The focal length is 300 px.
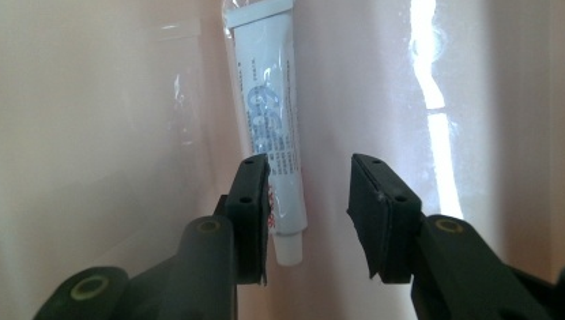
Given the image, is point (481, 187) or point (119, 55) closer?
point (481, 187)

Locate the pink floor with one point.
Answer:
(98, 134)

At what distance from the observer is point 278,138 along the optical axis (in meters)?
0.15

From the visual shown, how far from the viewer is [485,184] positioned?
0.14m

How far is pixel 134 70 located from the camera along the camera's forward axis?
182 mm

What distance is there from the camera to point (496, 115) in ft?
0.45

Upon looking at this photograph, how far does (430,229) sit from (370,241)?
0.067 ft

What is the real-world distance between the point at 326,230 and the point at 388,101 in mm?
77

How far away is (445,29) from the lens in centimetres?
13.6

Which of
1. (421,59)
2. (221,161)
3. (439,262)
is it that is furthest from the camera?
(221,161)

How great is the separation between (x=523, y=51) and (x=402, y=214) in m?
0.11

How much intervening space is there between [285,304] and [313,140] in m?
0.10

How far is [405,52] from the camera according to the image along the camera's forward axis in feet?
0.47

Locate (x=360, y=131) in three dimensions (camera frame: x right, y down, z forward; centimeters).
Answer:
(4.0, -1.5, 15.2)

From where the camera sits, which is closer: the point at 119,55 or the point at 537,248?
the point at 537,248

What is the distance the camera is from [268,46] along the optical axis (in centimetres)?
14.3

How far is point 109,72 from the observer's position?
18.6 centimetres

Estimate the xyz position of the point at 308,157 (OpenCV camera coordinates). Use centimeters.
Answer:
(1.4, -0.1, 16.1)
